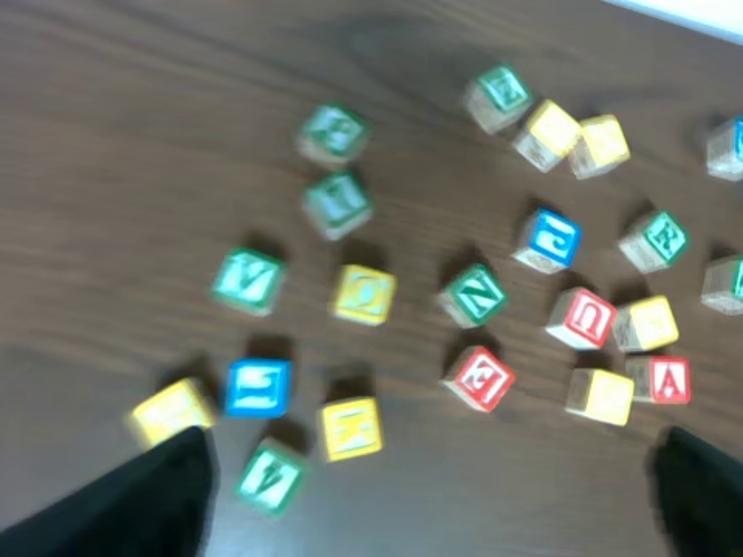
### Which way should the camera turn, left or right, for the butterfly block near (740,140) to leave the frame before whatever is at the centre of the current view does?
left

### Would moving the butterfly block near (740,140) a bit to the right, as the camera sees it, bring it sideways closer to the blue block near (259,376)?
no

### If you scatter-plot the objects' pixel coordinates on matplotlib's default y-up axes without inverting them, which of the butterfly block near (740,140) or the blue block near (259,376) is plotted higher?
the blue block

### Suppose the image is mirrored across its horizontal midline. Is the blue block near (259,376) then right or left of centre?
left

